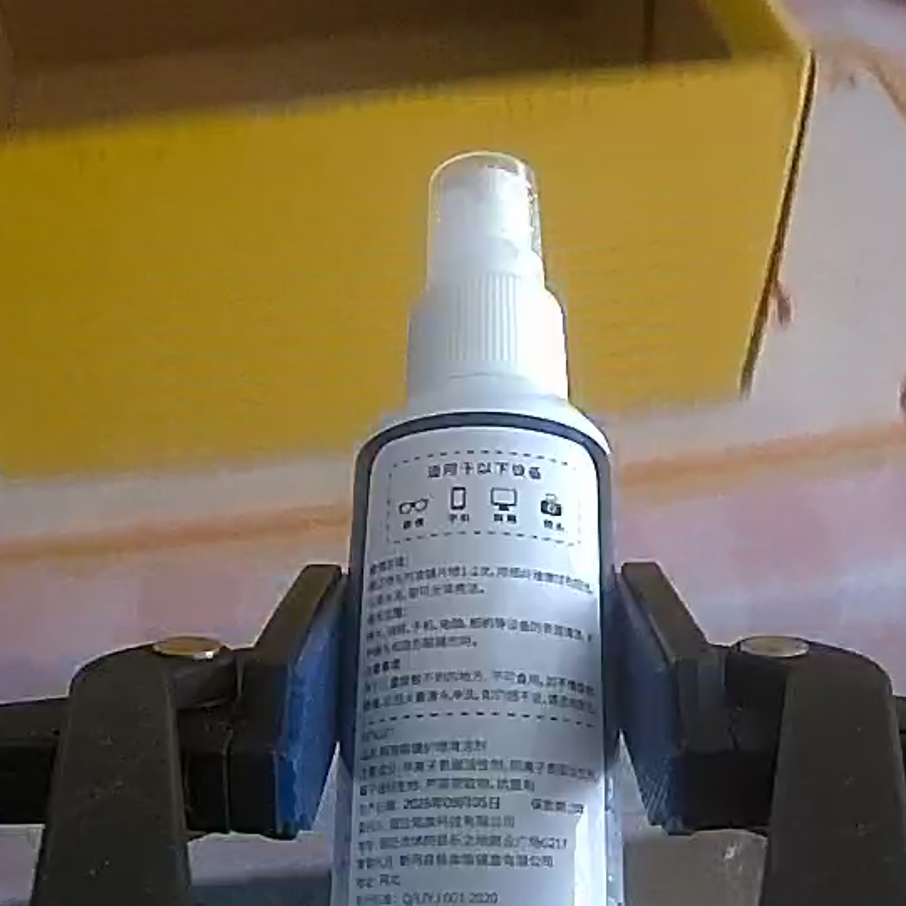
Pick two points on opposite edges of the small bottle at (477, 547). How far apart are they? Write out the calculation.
Real size ~ 2.9 cm
Opposite edges: (352, 547), (608, 547)
Apparent size = 608 - 352 = 256 px
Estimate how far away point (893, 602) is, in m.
0.33
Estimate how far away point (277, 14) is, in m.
0.49
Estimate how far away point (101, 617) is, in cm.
31.5
